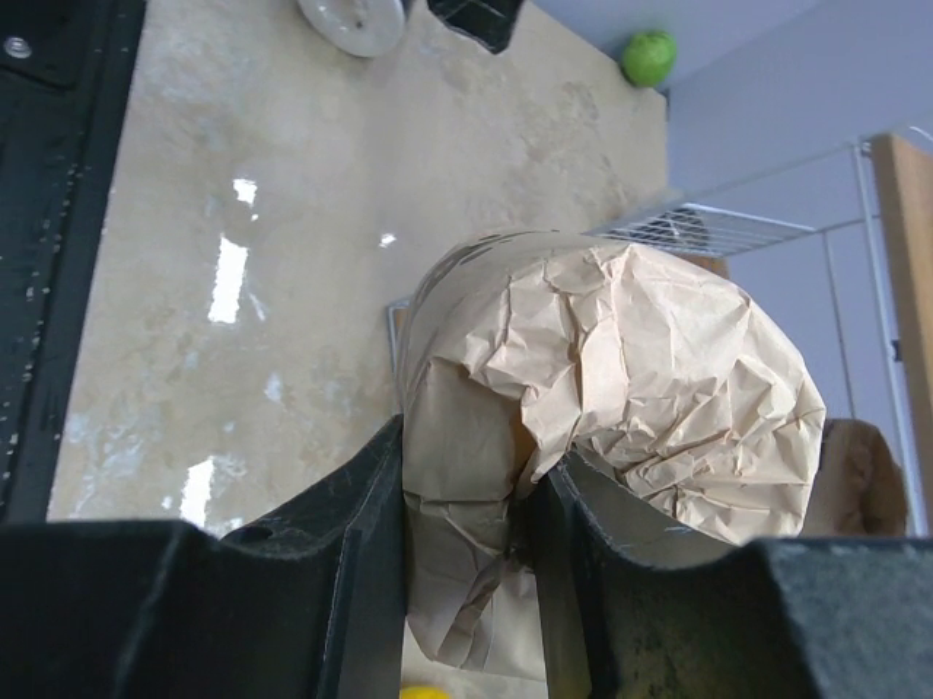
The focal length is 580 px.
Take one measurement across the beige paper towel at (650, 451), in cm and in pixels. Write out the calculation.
True size ≈ 9.1 cm
Edges: (403, 459), (819, 446)
Apparent size = √((819 - 403)² + (459 - 446)²) = 416 px
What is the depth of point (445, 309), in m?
0.13
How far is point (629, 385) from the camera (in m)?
0.11
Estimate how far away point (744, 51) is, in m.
0.84
